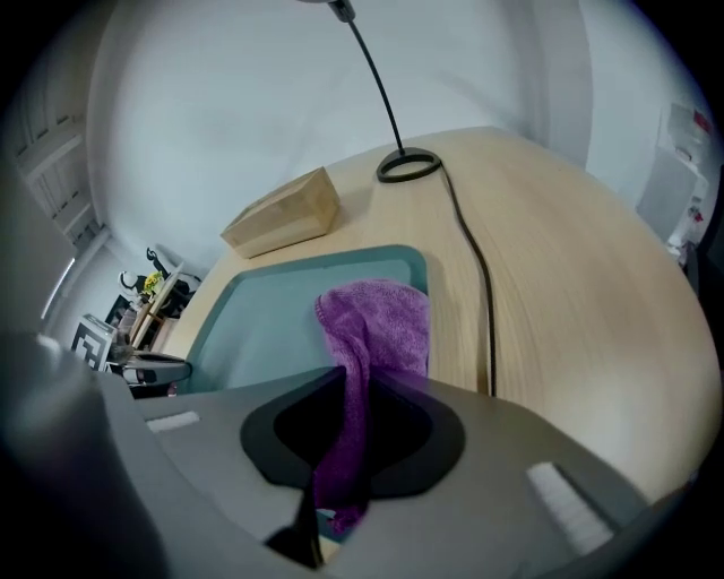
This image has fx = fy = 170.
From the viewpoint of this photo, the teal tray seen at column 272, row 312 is two hundred millimetres away.
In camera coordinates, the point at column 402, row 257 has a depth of one hundred seventy-two millimetres.
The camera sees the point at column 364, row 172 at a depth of four hundred thirteen millimetres.
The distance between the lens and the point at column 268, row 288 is two hundred thirty-five millimetres.
